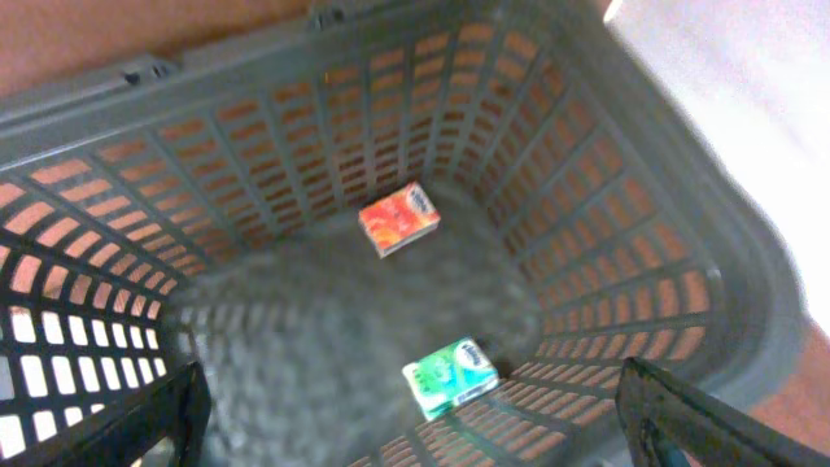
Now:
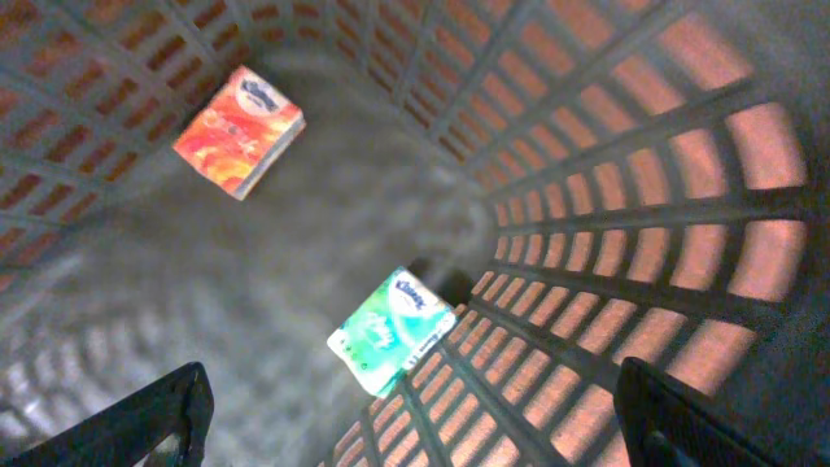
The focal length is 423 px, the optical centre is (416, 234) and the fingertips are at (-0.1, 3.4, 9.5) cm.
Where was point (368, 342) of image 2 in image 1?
[433, 375]
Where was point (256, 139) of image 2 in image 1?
[409, 224]
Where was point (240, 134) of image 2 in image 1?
[401, 218]
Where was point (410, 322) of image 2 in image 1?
[466, 372]
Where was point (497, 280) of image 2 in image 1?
[533, 367]
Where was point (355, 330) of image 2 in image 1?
[426, 365]
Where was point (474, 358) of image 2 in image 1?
[506, 409]
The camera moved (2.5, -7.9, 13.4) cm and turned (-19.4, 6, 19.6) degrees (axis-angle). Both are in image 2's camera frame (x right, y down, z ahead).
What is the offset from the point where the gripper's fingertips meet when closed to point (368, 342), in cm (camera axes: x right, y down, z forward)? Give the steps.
Same point in image 1: (433, 375)
Lens distortion: small
With the camera's turn undone = (433, 375) rotated by (19.4, -6, -19.6) degrees = (410, 224)
Disparity in y = 224 - 342 = -118 px
Pixels from centre = 224 - 234 = -10 px
Depth = (focal length * move down - pixels from centre * move ahead) / disparity = (423 * (-7.9) - (-10) * 13.4) / (-118) = (-3341.7 - (-134)) / (-118) = -3207.7 / (-118) = 27.2 cm
Right of the camera = (x - centre x) * depth / focal length = (368 - 416) * 27.2 / 423 = -3.1 cm
Down from the camera = (y - centre y) * depth / focal length = (342 - 234) * 27.2 / 423 = 6.9 cm
From the fingertips = (right, down, depth) - fingertips = (-3.1, 6.9, 27.2) - (-0.1, 3.4, 9.5) = (-3.0, 3.5, 17.7) cm
Between the fingers? no
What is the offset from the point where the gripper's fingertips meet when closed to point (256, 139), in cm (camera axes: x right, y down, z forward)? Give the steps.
Same point in image 1: (409, 224)
Lens distortion: small
With the camera's turn undone = (409, 224) rotated by (19.4, -6, -19.6) degrees = (334, 87)
Disparity in x = 334 - 256 = 78 px
Pixels from centre = 334 - 416 = -82 px
Depth = (focal length * move right - pixels from centre * move ahead) / disparity = (423 * 2.5 - (-82) * 13.4) / 78 = (1057.5 - (-1098.8)) / 78 = 2156.3 / 78 = 27.6 cm
Right of the camera = (x - centre x) * depth / focal length = (256 - 416) * 27.6 / 423 = -10.4 cm
Down from the camera = (y - centre y) * depth / focal length = (139 - 234) * 27.6 / 423 = -6.2 cm
From the fingertips = (right, down, depth) - fingertips = (-10.4, -6.2, 27.6) - (-0.1, 3.4, 9.5) = (-10.3, -9.6, 18.1) cm
Between the fingers? no
